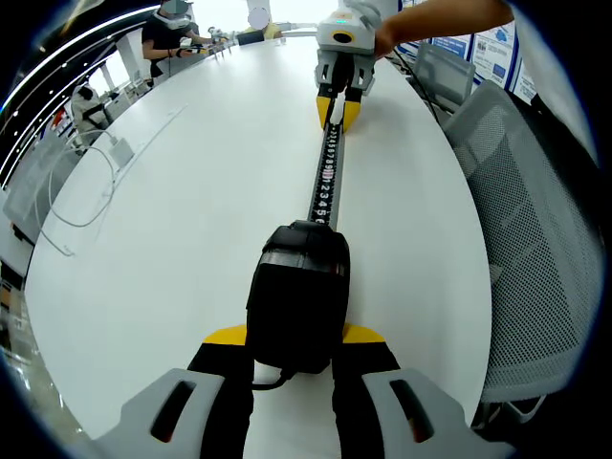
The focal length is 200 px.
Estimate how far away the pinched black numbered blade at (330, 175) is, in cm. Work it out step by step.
Physical span ≈ 2.8 cm
Opposite edges: (316, 174), (341, 177)
Span in the image = √((341 − 316)² + (177 − 174)²) = 25 px
Distance = focal length × physical span ÷ span in the image = 200 × 2.8 ÷ 25 = 22.4 cm
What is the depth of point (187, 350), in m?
0.140
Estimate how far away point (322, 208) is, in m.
0.195
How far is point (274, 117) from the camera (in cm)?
30.2
